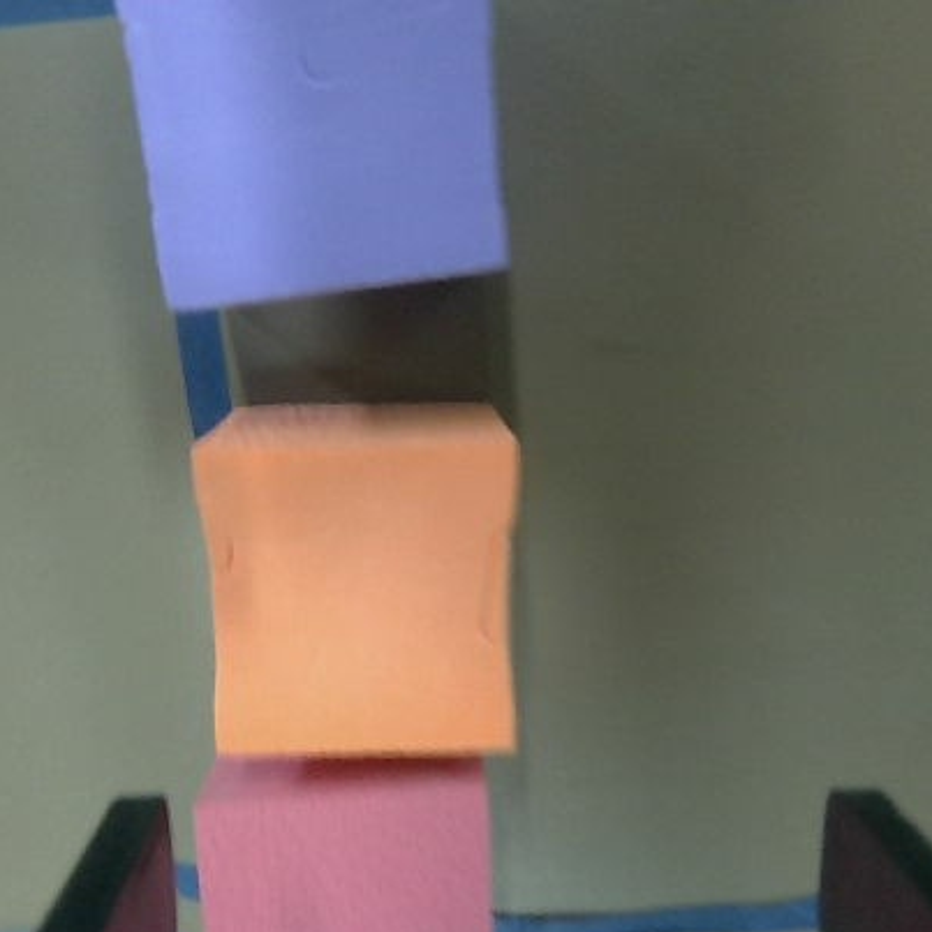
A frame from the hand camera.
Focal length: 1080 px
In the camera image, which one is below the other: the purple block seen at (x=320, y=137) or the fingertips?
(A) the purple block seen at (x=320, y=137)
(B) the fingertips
B
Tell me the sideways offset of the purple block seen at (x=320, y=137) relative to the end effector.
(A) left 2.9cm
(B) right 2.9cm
A
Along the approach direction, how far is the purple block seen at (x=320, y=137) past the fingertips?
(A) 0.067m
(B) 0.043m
B
